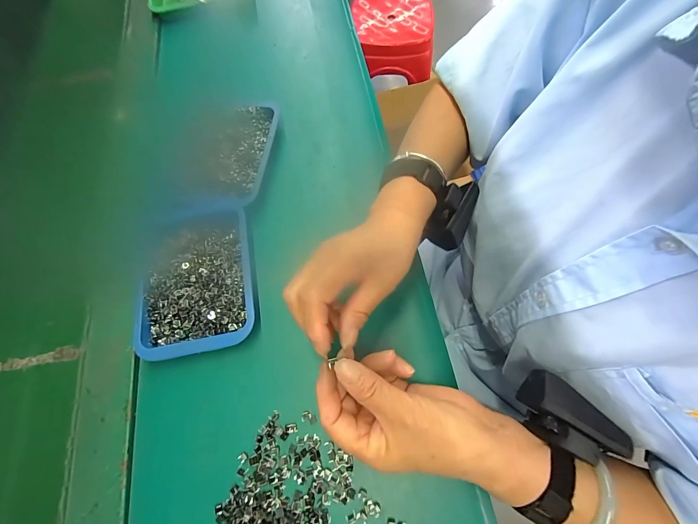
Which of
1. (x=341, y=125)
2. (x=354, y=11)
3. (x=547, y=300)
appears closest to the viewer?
(x=547, y=300)

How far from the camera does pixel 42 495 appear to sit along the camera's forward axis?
0.287m

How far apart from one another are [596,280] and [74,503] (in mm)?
438

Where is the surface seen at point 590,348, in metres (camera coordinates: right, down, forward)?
(0.153, 0.055, 0.195)

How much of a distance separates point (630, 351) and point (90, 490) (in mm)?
422

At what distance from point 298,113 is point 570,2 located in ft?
1.032

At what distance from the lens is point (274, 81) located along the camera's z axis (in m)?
0.456

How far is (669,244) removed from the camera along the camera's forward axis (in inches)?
6.10

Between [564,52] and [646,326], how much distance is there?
18.0cm

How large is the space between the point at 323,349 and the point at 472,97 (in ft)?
0.843

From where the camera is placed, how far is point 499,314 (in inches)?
11.82

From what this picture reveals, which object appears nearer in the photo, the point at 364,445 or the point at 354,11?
the point at 364,445

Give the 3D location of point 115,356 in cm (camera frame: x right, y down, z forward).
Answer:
(-23.1, 9.3, 30.4)

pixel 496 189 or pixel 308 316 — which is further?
pixel 496 189

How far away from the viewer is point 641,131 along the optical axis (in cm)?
16.7

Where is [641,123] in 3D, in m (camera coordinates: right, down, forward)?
(0.158, -0.075, 0.166)

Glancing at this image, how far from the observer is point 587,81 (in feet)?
0.604

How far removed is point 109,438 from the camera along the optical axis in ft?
0.925

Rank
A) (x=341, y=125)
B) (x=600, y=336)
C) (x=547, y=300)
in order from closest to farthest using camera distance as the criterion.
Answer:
(x=600, y=336) → (x=547, y=300) → (x=341, y=125)

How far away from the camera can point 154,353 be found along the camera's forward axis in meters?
0.289

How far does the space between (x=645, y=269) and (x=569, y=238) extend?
0.052 m

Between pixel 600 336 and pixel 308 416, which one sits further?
pixel 308 416

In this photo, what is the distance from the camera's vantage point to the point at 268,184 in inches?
15.44
